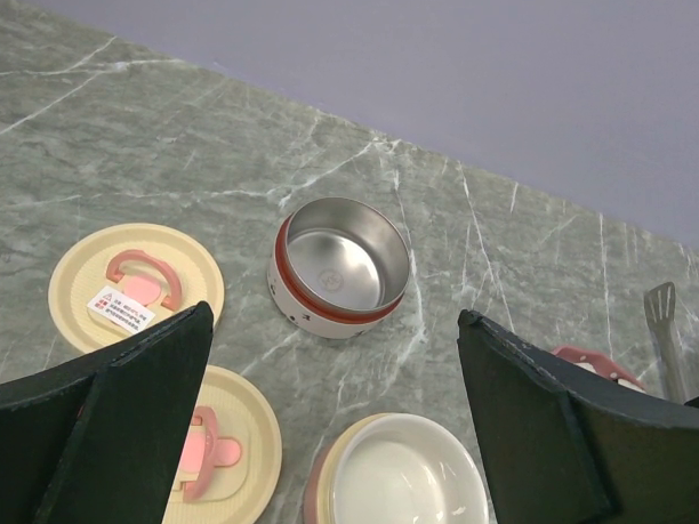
Distance, the steel-lined bowl at <339, 267> to point <189, 484>, in mm? Spell it out.
Answer:
Two hundred twelve millimetres.
Distance, point <288, 384> to the white-lined bowl at <404, 478>, in mm? Spell it out.
Answer:
One hundred eleven millimetres.
Distance, point <134, 3> to point <544, 491>, in mm? Spell it out.
Answer:
Five hundred thirty-nine millimetres.
Distance, point <632, 71> to point <143, 99>, in mm? Spell it out.
Answer:
Five hundred fourteen millimetres.
